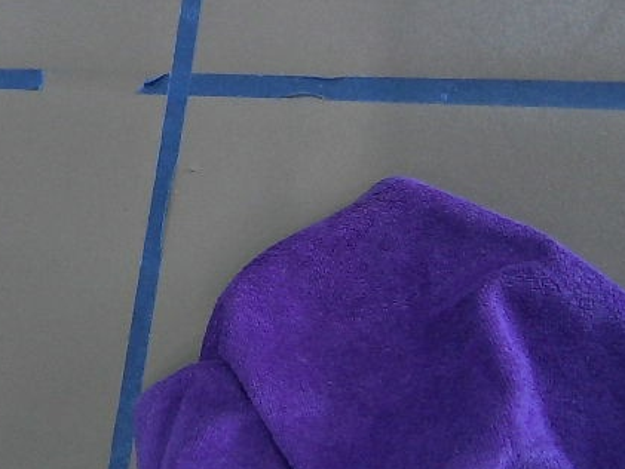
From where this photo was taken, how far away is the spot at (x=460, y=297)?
24.6 cm

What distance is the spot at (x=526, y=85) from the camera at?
26.4 cm

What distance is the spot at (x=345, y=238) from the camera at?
26.4 cm

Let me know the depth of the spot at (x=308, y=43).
28.8 cm

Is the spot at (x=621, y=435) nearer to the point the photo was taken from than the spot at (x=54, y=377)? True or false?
true

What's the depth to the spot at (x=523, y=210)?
25.8 cm

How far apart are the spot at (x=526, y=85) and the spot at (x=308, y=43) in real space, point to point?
8.8 cm

